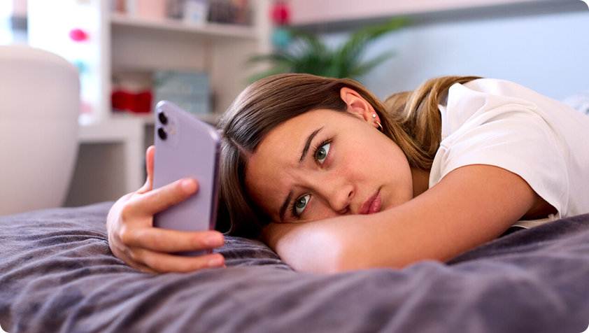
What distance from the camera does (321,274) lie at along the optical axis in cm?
53

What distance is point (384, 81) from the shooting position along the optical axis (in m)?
2.62

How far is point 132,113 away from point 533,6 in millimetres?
2051

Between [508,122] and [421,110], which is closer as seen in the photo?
[508,122]

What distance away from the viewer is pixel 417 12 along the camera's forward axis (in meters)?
2.41

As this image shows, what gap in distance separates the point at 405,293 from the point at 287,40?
2.60 meters

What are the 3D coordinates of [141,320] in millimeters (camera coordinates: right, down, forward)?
(-157, 158, 484)

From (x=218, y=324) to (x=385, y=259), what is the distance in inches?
8.7

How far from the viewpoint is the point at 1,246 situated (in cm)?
75

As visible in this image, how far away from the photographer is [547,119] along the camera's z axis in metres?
0.79

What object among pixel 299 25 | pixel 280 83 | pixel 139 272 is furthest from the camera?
pixel 299 25

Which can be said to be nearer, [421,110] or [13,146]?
[421,110]

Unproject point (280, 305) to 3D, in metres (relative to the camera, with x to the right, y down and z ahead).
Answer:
(-0.01, 0.13, 0.45)

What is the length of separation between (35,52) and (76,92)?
0.64ft

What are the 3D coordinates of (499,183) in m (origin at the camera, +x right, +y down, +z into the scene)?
(0.28, 0.02, 0.65)

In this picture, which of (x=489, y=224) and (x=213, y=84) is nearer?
(x=489, y=224)

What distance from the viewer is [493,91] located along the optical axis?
0.90 metres

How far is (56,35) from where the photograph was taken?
7.70 ft

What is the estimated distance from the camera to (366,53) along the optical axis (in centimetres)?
266

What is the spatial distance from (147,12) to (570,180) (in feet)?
7.47

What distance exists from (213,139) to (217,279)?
16 cm

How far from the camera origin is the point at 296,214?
85 cm

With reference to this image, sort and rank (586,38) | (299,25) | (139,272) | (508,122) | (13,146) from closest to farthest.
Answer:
(139,272), (508,122), (13,146), (586,38), (299,25)
